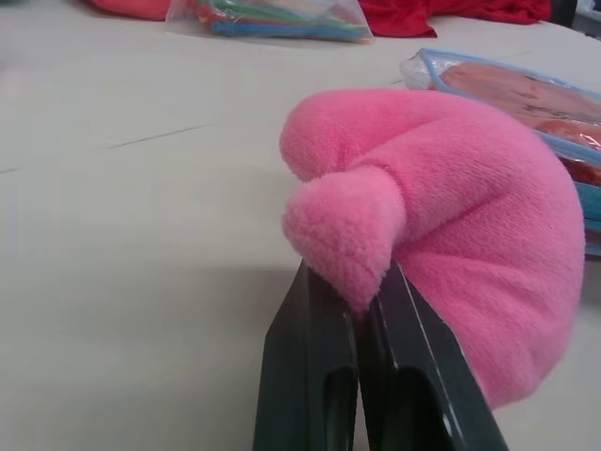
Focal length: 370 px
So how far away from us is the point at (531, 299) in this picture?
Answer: 8.4 cm.
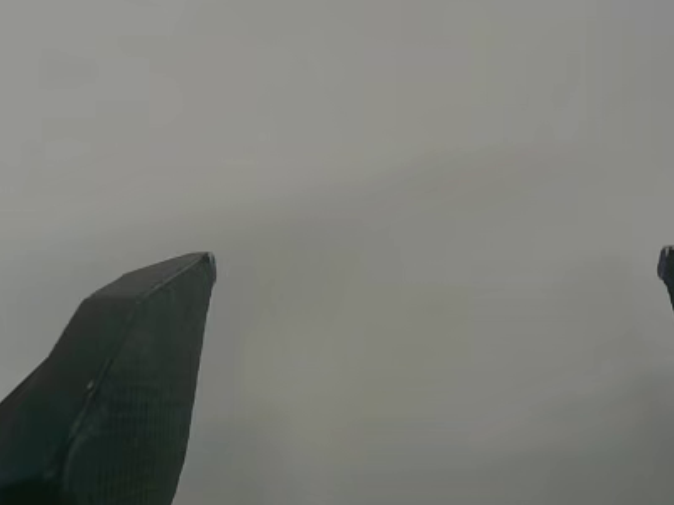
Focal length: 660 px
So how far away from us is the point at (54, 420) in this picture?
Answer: 6.1 cm.
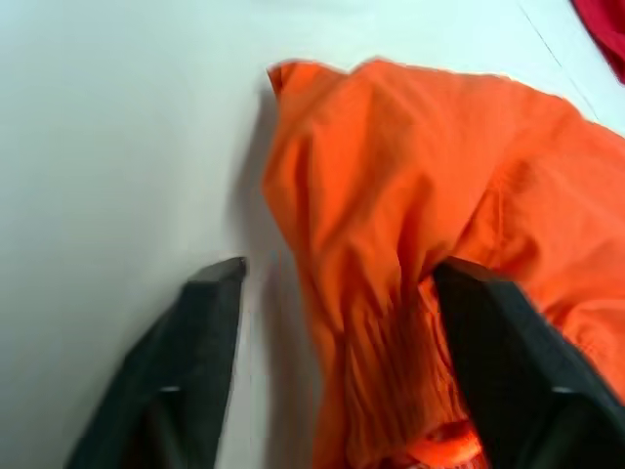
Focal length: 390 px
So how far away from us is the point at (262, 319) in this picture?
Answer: 11.2 cm.
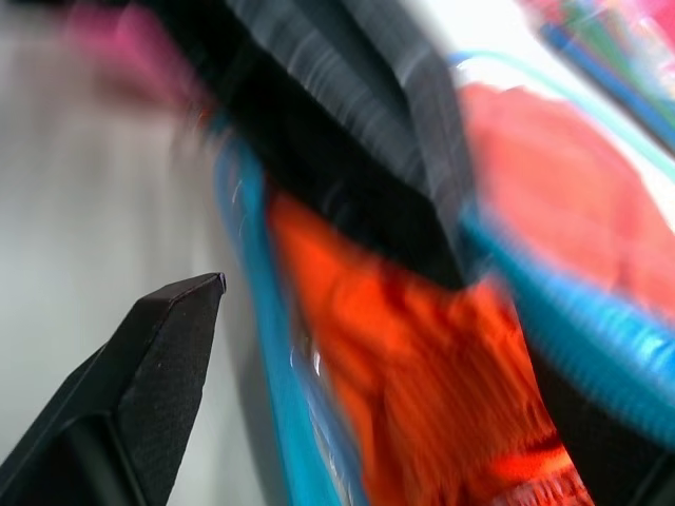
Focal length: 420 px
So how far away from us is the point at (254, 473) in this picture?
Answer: 11.1 cm.
